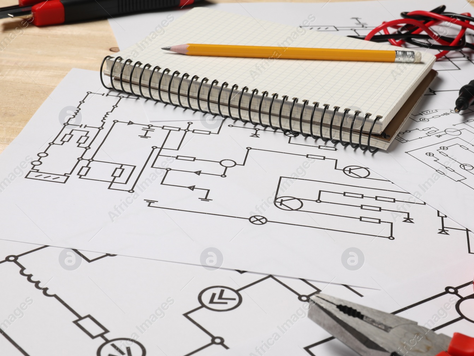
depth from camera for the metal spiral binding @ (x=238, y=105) 0.48 m.
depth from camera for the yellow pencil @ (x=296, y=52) 0.52 m.
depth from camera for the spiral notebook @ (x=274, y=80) 0.49 m.
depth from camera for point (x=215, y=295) 0.38 m.
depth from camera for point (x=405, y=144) 0.47 m.
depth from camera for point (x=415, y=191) 0.44 m.
